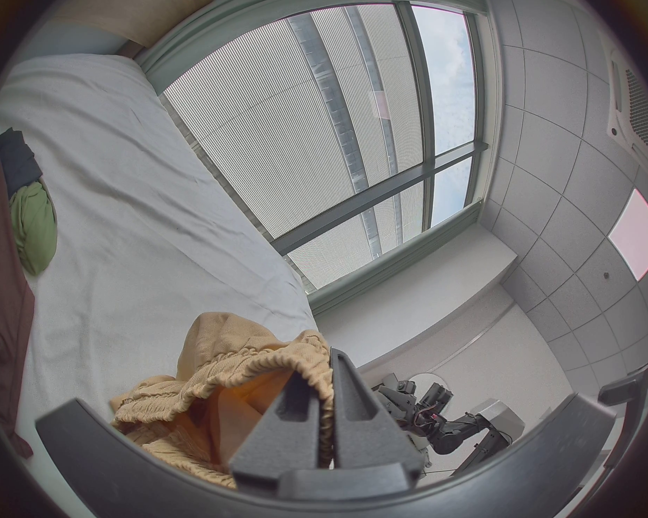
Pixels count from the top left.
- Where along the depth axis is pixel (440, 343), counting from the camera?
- 2.132m
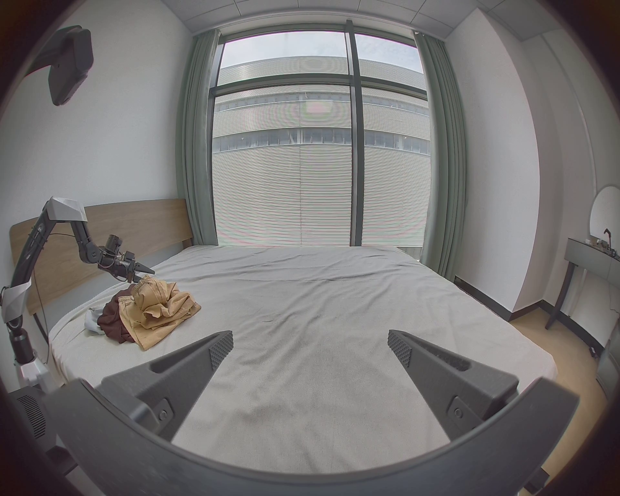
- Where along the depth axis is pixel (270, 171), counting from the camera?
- 1.467m
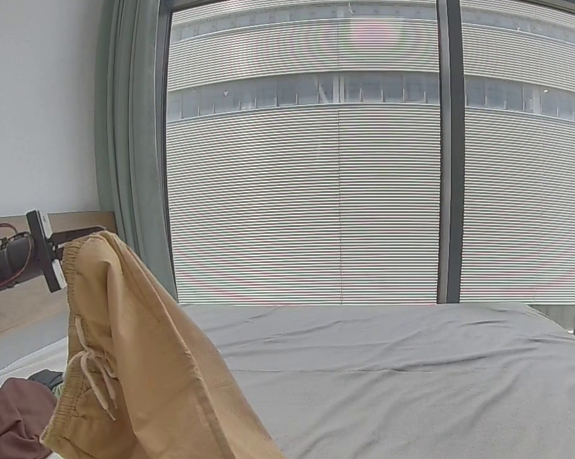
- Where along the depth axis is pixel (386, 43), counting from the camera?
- 1.529m
